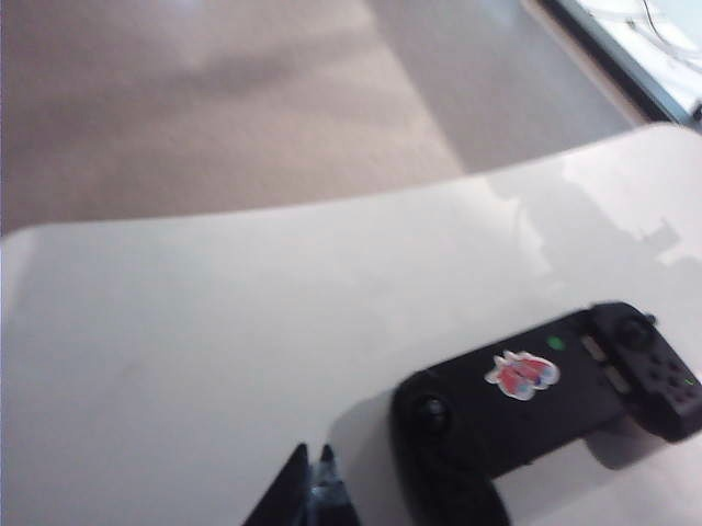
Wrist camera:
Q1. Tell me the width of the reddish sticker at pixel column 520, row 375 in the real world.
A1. 1.5 in wide.

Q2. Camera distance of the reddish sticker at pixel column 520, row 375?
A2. It's roughly 13.9 in from the lens.

